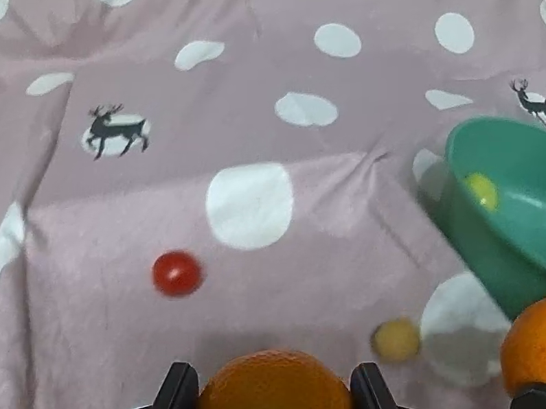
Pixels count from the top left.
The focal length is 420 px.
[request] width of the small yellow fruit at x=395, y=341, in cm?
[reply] 2.8cm
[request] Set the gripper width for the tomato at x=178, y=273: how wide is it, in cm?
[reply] 3.1cm
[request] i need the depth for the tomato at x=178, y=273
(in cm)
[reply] 25.3cm
